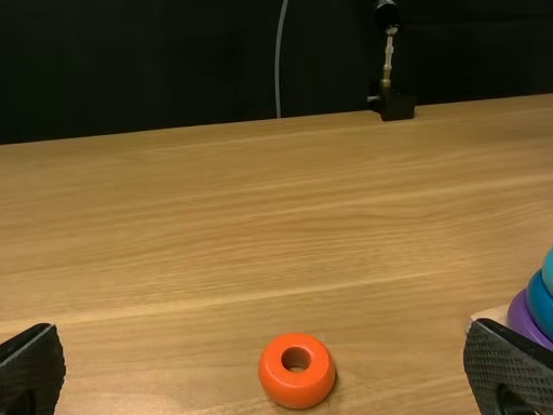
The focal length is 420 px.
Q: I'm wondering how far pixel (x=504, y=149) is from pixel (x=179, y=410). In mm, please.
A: 461 mm
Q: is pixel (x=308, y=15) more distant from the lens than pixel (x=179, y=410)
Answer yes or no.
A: Yes
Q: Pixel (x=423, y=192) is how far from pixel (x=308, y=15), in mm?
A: 370 mm
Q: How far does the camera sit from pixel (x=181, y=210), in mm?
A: 414 mm
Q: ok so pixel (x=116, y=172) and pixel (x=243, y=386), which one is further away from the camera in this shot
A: Pixel (x=116, y=172)
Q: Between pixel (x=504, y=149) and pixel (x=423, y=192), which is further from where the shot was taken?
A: Pixel (x=504, y=149)
